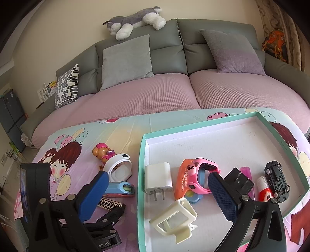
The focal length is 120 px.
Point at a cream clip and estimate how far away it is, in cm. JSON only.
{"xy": [174, 219], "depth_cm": 14.0}
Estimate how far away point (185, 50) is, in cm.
71.8
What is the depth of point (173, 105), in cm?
40.5
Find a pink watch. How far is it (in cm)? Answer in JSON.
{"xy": [201, 177], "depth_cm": 15.9}
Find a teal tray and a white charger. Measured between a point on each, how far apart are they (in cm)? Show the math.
Teal tray: pixel (142, 155), depth ~ 21.7 cm
White charger: pixel (158, 178), depth ~ 16.9 cm
Difference across the image ~ 3.9 cm
Depth difference = 21.7 - 16.9 = 4.8 cm
Total distance = sqrt(difference across the image**2 + depth difference**2) = sqrt(3.9**2 + 4.8**2) = 6.2 cm
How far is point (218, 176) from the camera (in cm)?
9.1
